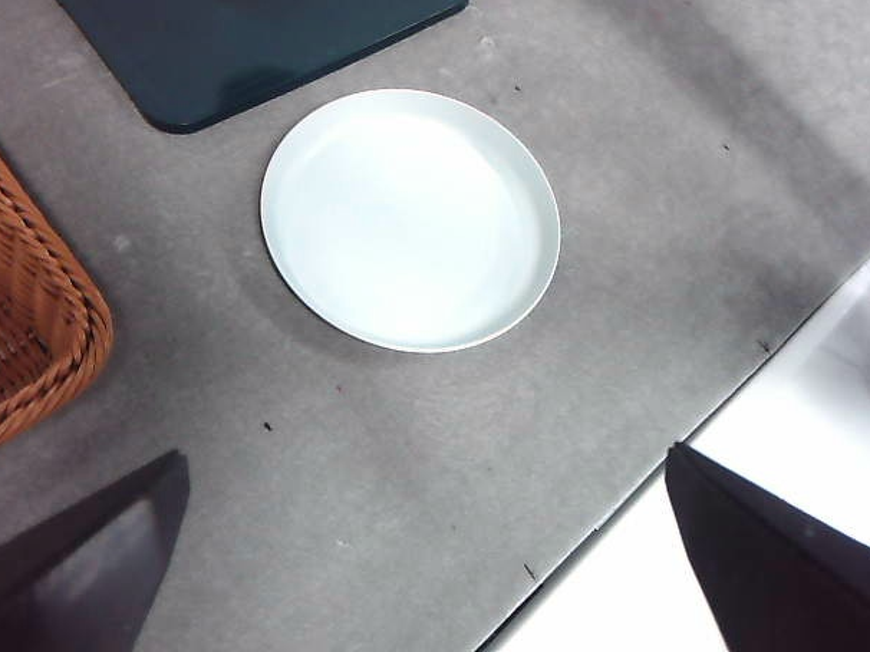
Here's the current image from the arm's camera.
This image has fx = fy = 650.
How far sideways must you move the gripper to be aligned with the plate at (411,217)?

0.5 inches to the left.

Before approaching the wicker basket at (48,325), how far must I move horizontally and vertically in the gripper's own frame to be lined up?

7.5 inches to the left / 2.0 inches down.

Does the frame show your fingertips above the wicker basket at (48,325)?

No.

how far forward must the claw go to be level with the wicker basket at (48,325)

7.7 inches.

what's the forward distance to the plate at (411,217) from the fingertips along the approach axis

12.2 inches.

